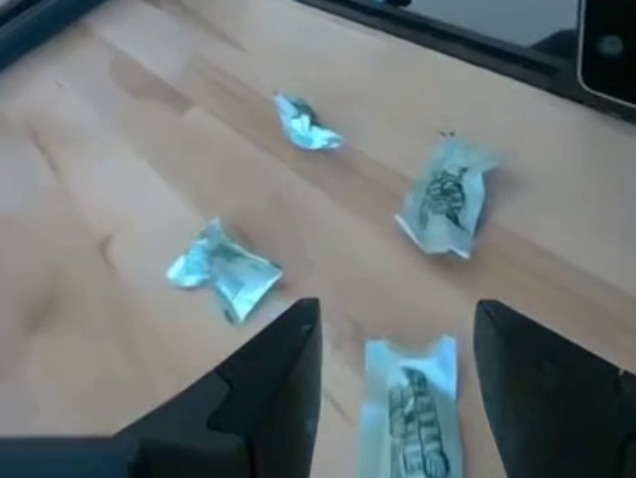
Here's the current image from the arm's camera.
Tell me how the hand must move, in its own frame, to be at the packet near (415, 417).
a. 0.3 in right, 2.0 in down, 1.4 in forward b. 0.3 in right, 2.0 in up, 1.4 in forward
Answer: a
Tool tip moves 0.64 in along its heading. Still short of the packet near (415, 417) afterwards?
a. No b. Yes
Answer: b
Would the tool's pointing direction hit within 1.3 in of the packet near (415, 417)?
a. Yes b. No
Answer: b
